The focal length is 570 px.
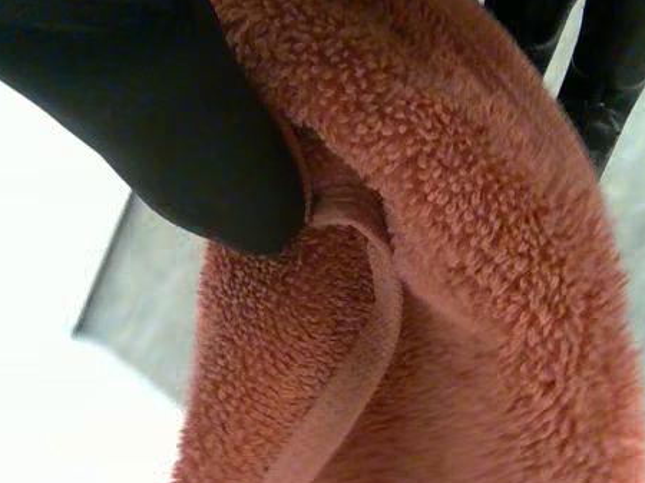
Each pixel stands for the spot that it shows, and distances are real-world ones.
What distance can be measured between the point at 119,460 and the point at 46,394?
16.3cm

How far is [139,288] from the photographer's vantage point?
35.77 inches

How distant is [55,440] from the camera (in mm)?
629

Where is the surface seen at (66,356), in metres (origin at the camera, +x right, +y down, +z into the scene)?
(-0.385, 0.174, 0.865)

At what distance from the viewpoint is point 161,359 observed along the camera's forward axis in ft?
2.820

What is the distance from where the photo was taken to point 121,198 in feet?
3.038

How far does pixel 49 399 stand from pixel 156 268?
25.3 cm

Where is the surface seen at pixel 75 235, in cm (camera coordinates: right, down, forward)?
(-37.8, -0.8, 88.8)

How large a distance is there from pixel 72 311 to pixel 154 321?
152 millimetres

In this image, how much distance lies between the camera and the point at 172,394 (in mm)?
837

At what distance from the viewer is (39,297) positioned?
0.873m

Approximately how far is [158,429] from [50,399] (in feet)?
0.451

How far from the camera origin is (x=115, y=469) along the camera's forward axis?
0.612 m

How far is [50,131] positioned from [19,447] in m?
0.428

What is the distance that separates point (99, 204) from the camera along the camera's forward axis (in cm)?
90.1

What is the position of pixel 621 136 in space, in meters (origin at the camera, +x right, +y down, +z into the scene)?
(0.319, -0.112, 0.587)

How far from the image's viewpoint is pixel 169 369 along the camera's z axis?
0.848m

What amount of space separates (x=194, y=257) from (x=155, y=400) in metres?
0.220
